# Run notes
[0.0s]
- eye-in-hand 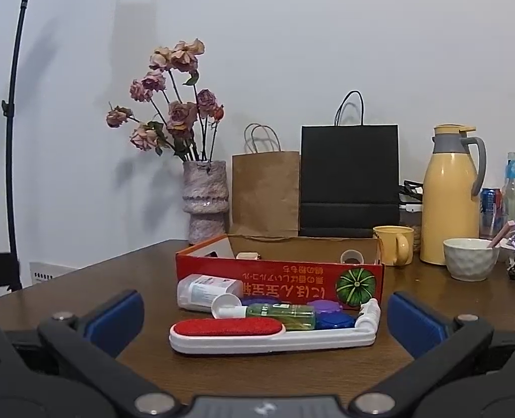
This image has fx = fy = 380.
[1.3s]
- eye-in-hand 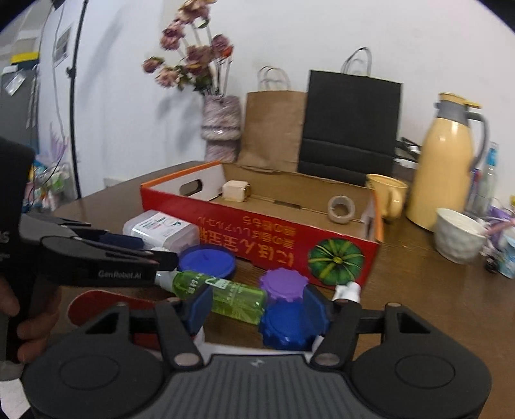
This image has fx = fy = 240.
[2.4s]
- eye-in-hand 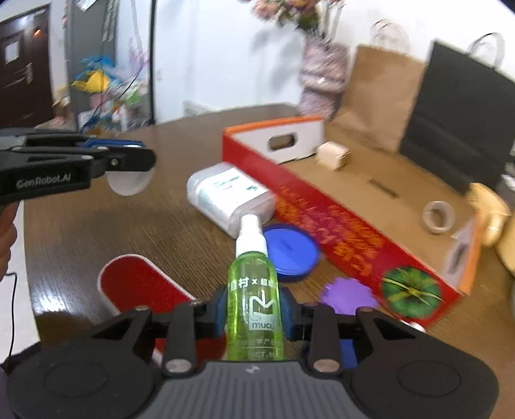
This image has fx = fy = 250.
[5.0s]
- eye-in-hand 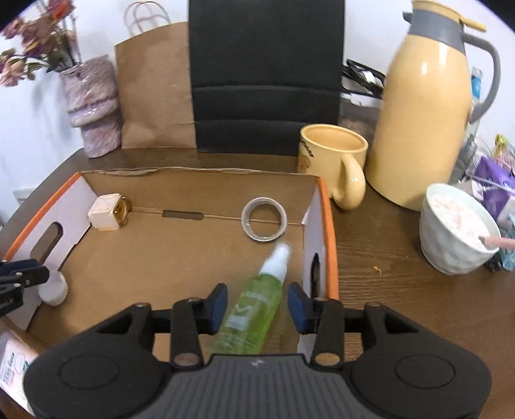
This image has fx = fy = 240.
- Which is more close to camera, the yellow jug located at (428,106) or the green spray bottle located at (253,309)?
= green spray bottle
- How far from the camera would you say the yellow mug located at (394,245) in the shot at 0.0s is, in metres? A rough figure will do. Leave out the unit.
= 0.76
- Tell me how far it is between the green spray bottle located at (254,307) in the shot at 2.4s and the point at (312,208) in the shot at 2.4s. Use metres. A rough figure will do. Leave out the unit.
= 0.16
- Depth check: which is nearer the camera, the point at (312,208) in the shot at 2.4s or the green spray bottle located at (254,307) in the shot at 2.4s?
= green spray bottle located at (254,307) in the shot at 2.4s
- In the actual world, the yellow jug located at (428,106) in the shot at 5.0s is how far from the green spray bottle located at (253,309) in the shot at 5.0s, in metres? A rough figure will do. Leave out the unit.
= 0.30
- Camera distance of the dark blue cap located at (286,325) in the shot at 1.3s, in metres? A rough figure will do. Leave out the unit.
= 0.19
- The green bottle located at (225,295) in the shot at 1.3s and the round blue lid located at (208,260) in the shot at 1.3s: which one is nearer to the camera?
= green bottle
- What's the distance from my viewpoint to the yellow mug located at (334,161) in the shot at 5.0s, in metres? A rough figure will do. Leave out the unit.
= 0.28
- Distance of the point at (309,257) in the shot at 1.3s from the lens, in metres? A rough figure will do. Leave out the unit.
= 0.25
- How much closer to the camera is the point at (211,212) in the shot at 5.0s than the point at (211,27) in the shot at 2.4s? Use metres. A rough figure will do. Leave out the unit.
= 0.67
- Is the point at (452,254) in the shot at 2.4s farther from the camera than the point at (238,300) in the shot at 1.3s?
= yes
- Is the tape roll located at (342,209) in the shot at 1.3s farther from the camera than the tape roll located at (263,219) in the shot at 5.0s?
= yes
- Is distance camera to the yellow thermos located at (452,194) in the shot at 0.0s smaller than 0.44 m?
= no
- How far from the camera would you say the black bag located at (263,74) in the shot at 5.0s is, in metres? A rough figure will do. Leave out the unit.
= 0.32
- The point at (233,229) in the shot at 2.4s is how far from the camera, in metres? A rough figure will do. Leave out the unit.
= 0.25
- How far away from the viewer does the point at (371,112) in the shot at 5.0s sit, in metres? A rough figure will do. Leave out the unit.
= 0.33
